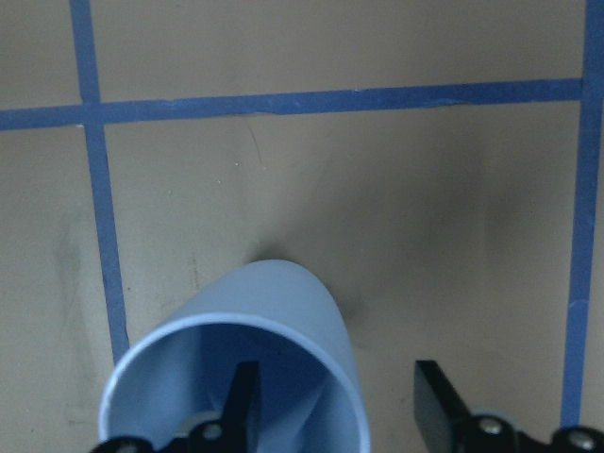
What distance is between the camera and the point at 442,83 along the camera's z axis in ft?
0.653

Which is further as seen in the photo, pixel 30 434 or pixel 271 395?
pixel 30 434

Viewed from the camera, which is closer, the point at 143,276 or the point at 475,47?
the point at 475,47

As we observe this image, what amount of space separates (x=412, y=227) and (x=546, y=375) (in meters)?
0.104

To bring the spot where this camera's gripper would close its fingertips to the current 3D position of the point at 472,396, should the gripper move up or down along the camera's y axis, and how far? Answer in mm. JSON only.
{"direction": "down", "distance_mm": 30}

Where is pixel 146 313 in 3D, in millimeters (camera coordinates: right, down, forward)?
(-82, 45, 231)

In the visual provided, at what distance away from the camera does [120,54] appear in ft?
0.674

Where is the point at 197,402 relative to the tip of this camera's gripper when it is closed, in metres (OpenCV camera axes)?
(-0.055, 0.013, 0.017)

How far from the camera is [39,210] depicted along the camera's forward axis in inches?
8.79

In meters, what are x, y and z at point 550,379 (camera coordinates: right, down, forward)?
(0.127, 0.078, 0.223)

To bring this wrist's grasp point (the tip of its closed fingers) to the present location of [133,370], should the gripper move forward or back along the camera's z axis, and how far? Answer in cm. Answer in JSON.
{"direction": "back", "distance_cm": 2.5}

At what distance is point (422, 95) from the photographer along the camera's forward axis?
0.659 ft

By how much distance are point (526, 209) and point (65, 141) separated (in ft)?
0.740

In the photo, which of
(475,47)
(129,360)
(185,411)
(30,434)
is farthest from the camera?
(30,434)

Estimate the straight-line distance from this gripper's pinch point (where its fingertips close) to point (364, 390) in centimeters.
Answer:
7.9

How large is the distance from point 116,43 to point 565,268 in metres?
0.240

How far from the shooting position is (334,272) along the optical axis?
8.65 inches

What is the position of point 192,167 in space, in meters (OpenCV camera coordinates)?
(-0.054, -0.030, 0.214)

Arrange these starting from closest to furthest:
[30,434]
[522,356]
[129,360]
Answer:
1. [129,360]
2. [522,356]
3. [30,434]

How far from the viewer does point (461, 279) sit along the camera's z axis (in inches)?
8.52

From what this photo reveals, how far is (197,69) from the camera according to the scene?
0.671 ft

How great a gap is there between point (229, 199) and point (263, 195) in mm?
17

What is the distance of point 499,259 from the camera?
0.213 metres

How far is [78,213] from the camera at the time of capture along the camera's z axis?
0.222m

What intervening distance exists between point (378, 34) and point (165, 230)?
13.8 centimetres

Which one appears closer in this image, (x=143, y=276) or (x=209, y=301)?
(x=209, y=301)

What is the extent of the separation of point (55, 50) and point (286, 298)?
0.167m
